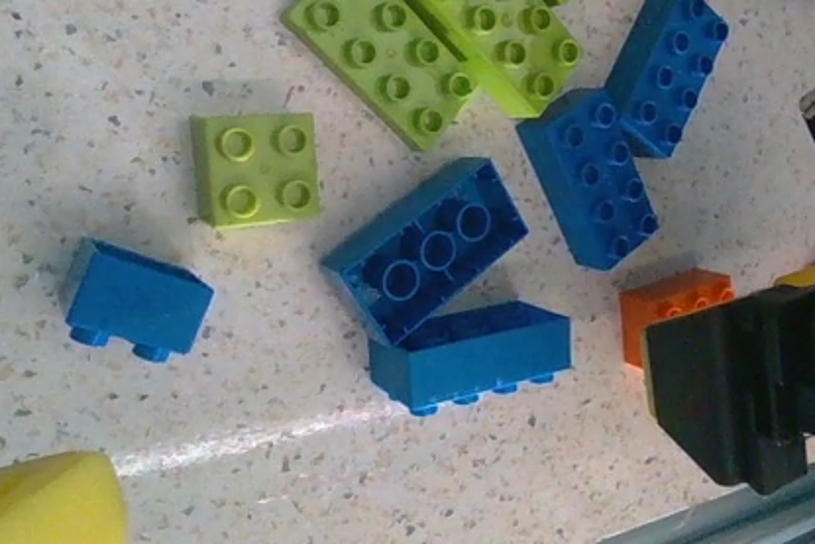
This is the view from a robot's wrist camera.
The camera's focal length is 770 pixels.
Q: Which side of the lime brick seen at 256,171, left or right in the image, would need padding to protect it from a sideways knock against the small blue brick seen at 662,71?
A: right
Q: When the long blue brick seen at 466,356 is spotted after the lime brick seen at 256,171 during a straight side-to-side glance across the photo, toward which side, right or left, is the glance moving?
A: right
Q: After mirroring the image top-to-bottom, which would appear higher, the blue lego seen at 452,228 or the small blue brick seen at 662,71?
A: the blue lego
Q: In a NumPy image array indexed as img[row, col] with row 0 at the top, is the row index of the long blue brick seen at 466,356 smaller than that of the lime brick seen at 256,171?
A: no
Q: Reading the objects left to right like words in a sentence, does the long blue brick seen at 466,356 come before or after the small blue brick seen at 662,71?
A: before
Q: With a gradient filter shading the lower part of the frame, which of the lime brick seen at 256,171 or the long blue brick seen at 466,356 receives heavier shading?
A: the long blue brick
